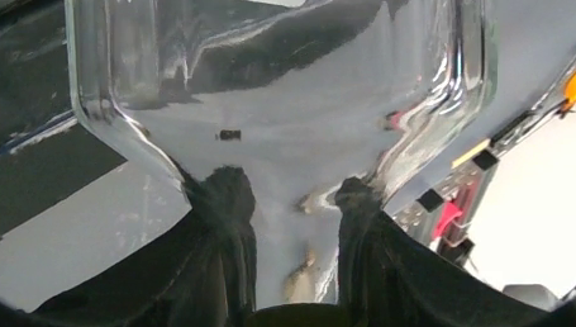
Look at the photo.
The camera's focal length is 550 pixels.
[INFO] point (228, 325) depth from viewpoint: 11.2 cm
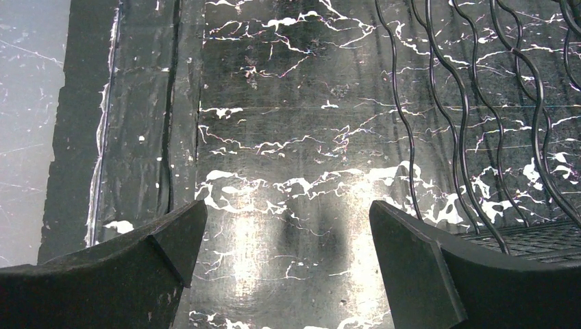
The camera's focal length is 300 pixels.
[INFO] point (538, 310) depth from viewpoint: 5.2 cm
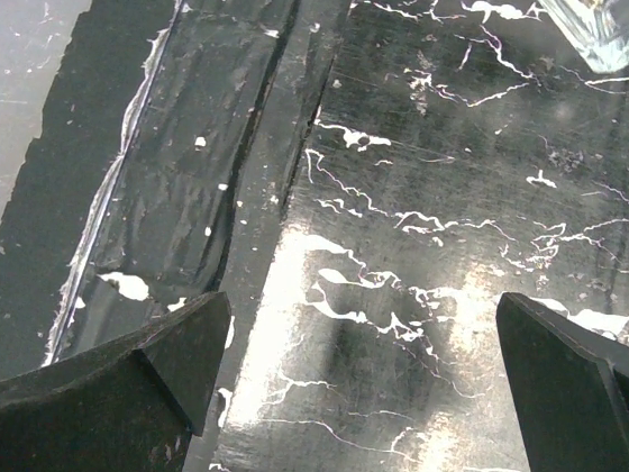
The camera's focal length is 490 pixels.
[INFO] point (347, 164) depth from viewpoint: 27.5 cm
